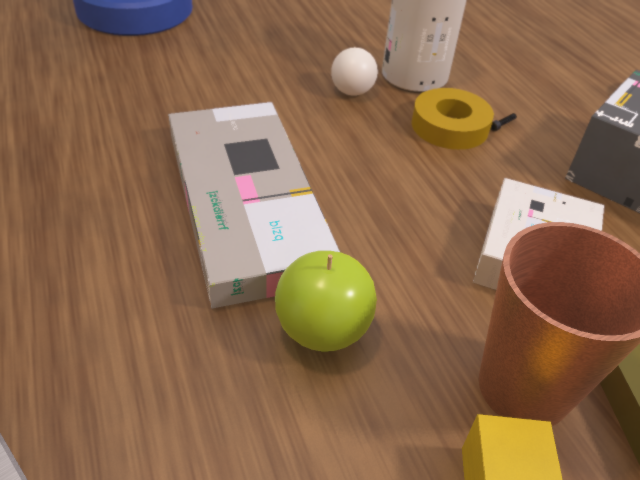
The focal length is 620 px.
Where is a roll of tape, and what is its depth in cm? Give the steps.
Location: (451, 128)
Endpoints: (414, 109), (489, 128)
Size in the image = √((489 − 414)² + (128 − 109)²) = 77 px
Actual size ≈ 6.7 cm
Distance = focal length × actual size ÷ size in the image = 620 × 6.7 ÷ 77 = 53.9 cm
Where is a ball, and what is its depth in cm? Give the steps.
Location: (354, 71)
Endpoints: (338, 55), (370, 87)
Size in the image = √((370 − 338)² + (87 − 55)²) = 45 px
Actual size ≈ 4.0 cm
Distance = focal length × actual size ÷ size in the image = 620 × 4.0 ÷ 45 = 55.1 cm
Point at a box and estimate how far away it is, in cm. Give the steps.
Location: (245, 199)
Endpoints: (189, 212), (308, 184)
Size in the image = √((308 − 189)² + (212 − 184)²) = 122 px
Actual size ≈ 8.9 cm
Distance = focal length × actual size ÷ size in the image = 620 × 8.9 ÷ 122 = 45.2 cm
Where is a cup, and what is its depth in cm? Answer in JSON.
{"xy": [576, 296], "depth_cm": 34.5}
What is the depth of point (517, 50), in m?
0.673
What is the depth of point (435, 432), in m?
0.343
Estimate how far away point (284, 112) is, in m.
0.560
